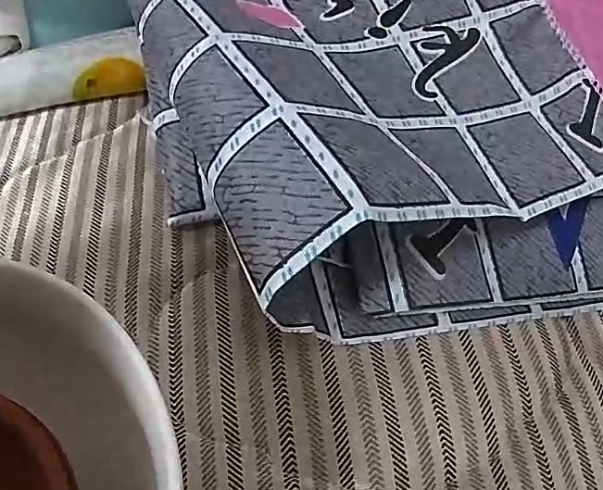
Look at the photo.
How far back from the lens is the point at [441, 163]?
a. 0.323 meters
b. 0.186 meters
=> b.
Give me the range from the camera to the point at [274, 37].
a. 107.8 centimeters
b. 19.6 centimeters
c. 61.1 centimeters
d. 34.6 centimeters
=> b.
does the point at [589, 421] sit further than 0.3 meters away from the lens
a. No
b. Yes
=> a.
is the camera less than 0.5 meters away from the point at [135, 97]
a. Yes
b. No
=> a.
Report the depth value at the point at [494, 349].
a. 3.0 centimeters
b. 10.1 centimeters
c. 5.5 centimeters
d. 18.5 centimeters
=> d.
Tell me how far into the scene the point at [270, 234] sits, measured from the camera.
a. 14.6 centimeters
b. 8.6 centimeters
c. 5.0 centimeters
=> a.
